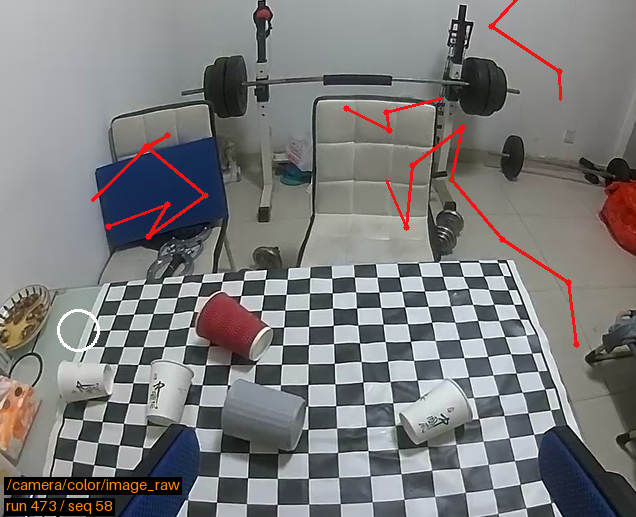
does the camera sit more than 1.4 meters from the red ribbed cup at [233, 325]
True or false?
False.
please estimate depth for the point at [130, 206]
About 1.32 meters.
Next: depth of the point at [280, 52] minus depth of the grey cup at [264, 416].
About 1.53 meters.
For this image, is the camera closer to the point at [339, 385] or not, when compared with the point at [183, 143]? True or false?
True.
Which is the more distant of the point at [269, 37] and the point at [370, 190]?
The point at [269, 37].
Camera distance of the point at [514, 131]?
About 2.40 meters.
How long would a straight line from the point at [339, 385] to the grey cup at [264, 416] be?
About 0.15 meters.
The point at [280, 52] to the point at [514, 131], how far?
About 1.55 meters.
